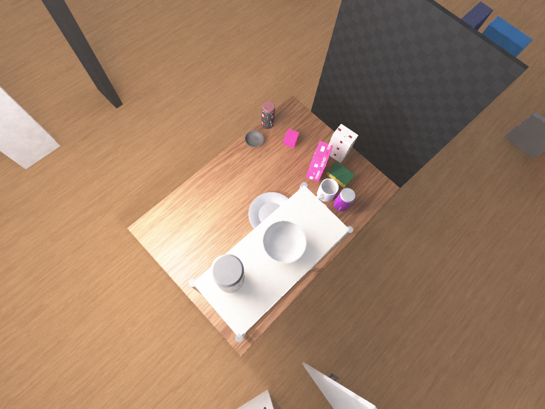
[request] At what distance from the camera does pixel (323, 200) appear? (in metres) Just the number.
[reply] 1.51
[request] How far apart are pixel (323, 200) and the can @ (345, 199) in real space, point to point? (in metres) Just the number.
[reply] 0.13
[request] Let me know the depth of pixel (251, 369). (in metres) Just the number.
[reply] 2.03
[request] Depth reading at the cube @ (291, 138)? (in metres) Just the number.
[reply] 1.56
[request] Camera-to-mug @ (328, 189) range? (in metres) Just the number.
[reply] 1.54
